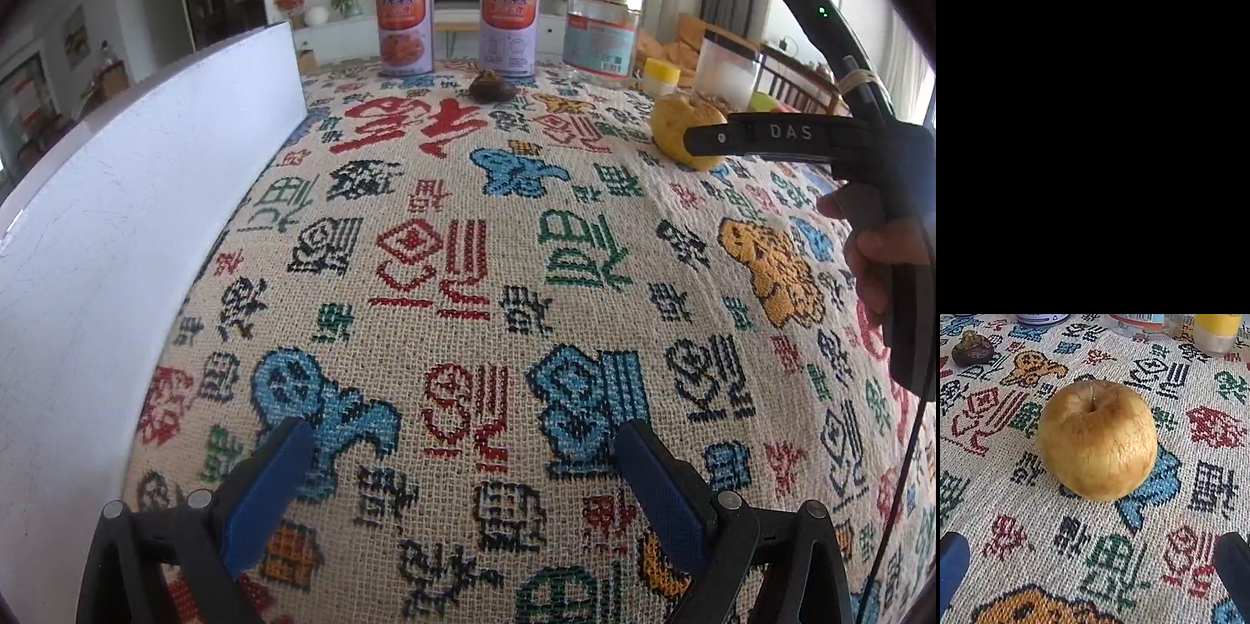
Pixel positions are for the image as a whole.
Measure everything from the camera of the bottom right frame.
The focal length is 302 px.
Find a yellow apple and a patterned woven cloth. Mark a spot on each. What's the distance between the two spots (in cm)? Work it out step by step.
Yellow apple: pixel (1098, 440), depth ≈ 13.9 cm
Patterned woven cloth: pixel (1183, 455), depth ≈ 19.2 cm
Difference in the image plane ≈ 5.8 cm
Depth difference = 19.2 − 13.9 = 5.3 cm
Total distance = √(difference in the image plane² + depth difference²) = √(5.8² + 5.3²) = 7.9 cm
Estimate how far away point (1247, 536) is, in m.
0.153
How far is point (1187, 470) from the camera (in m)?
0.184
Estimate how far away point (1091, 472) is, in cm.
14.2
